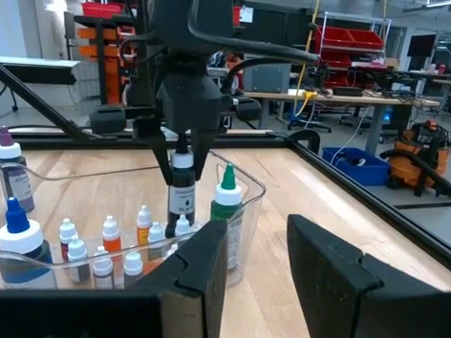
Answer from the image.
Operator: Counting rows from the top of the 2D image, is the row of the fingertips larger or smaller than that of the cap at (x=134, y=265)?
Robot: The row number is smaller for the fingertips.
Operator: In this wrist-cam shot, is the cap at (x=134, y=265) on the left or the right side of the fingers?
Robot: Hmm, left.
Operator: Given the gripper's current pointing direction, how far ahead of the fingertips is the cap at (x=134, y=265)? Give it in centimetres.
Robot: About 11.3 cm.
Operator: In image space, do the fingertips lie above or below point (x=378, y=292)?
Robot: The fingertips appear above point (x=378, y=292) in the 2D image.
